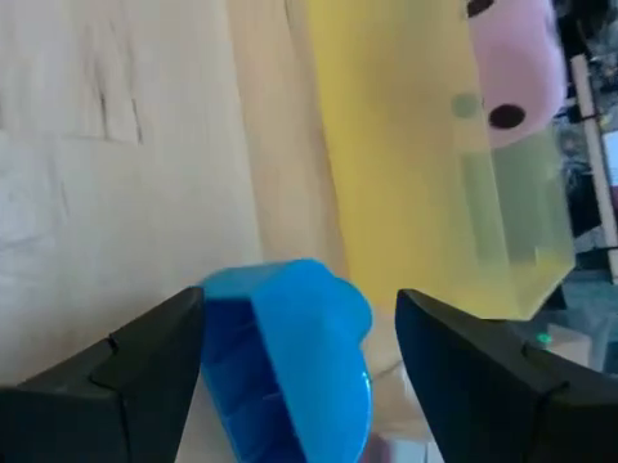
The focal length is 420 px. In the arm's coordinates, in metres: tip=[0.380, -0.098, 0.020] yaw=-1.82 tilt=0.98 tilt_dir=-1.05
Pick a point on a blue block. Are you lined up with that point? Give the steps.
Blue block: at (289, 347)
Spot straight below the gripper: (289, 305)
Offset right in the image ≈ 0.000 m
Offset up in the image ≈ -0.010 m
Image right, in the arm's axes = (cos(yaw), sin(yaw)) = (cos(-1.82), sin(-1.82)) = (-0.247, -0.969)
Image up, in the arm's axes = (-sin(yaw), cos(yaw)) = (0.969, -0.247)
Move = offset right × image right + offset up × image up = 0.000 × (-0.247, -0.969) + (-0.010) × (0.969, -0.247) = (-0.010, 0.002) m
Target = tip + move = (0.380, -0.098) + (-0.010, 0.002) = (0.370, -0.096) m
Distance to move = √((-0.010)² + 0.002²) = 0.010 m
Lined up (within 0.02 m)? 0.010 < 0.02, so yes
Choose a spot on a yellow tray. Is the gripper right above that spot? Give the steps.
Yellow tray: at (430, 169)
Spot straight below the gripper: (289, 305)
Offset right in the image ≈ 0.062 m
Offset up in the image ≈ 0.055 m
Image right, in the arm's axes = (cos(yaw), sin(yaw)) = (cos(-1.82), sin(-1.82)) = (-0.247, -0.969)
Image up, in the arm's axes = (-sin(yaw), cos(yaw)) = (0.969, -0.247)
Move = offset right × image right + offset up × image up = 0.062 × (-0.247, -0.969) + 0.055 × (0.969, -0.247) = (0.038, -0.074) m
Target = tip + move = (0.380, -0.098) + (0.038, -0.074) = (0.418, -0.172) m
Distance to move = √(0.038² + (-0.074)²) = 0.083 m
Lined up (within 0.02 m)? 0.083 ≥ 0.02, so no
